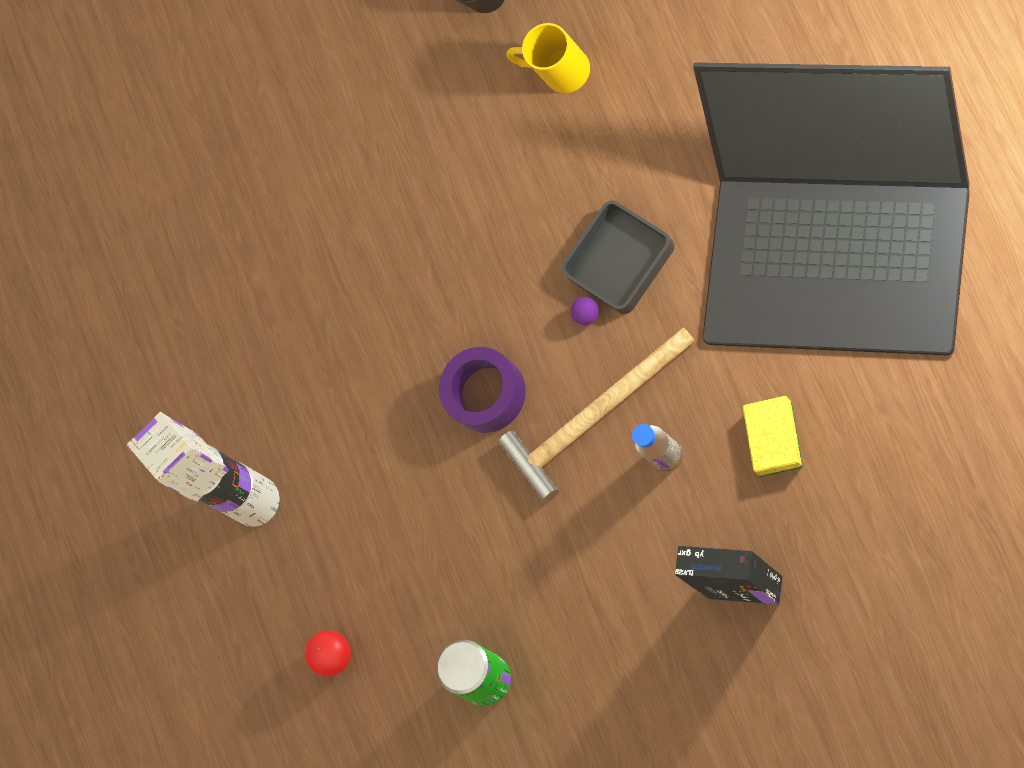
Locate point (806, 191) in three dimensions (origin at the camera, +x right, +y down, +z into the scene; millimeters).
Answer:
(407, -266, 4867)

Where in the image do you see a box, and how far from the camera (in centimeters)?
[728, 574], 459.9 centimeters

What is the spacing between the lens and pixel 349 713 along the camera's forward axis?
489.9 cm

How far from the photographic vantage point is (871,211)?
4829mm

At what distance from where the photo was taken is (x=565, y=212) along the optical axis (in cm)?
498.4

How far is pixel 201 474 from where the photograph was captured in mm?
4756

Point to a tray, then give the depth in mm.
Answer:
(618, 257), 4939 mm

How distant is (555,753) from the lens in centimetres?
479.2

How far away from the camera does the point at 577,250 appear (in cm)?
494.1

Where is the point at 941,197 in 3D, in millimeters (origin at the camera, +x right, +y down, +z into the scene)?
(586, -254, 4804)

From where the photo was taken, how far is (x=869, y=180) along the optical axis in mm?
4832

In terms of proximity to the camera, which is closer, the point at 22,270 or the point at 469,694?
the point at 469,694

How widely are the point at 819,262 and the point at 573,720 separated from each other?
712 millimetres

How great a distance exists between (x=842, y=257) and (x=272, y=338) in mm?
844

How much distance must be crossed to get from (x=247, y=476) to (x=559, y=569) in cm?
45.3

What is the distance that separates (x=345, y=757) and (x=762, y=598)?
0.635 meters

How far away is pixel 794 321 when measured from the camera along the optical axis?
4825 millimetres

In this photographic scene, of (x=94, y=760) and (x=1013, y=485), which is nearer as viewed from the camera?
(x=1013, y=485)
